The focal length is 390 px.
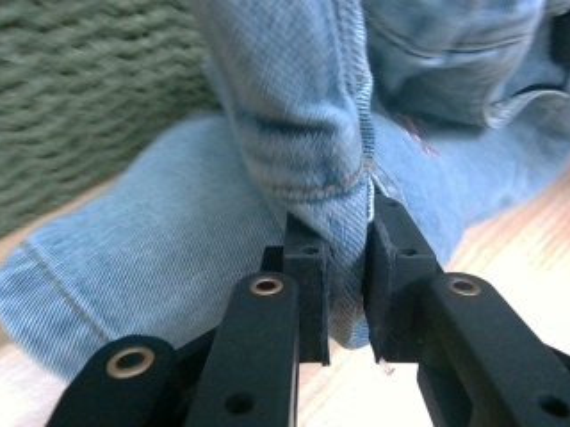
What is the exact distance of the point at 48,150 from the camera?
0.172 m

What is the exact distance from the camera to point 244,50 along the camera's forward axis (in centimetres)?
7.2

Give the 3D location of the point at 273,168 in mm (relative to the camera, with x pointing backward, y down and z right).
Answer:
(-86, -10, -2)

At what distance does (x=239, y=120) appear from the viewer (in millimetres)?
85

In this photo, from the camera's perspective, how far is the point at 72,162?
0.186m

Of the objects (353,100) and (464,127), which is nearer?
(353,100)

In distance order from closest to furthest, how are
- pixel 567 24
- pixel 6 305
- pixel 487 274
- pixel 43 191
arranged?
pixel 6 305
pixel 567 24
pixel 43 191
pixel 487 274

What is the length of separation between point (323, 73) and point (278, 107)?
0.011 metres

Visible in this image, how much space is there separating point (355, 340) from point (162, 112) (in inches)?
6.08

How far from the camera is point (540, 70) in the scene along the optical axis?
181 mm

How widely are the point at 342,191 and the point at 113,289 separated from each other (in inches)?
3.14

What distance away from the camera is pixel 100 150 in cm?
19.3

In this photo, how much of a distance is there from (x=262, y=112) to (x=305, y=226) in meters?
0.028

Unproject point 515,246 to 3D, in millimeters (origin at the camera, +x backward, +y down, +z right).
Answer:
(-219, 19, 136)

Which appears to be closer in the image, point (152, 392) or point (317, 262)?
point (152, 392)

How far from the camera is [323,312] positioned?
3.24 inches

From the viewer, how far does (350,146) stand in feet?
0.273
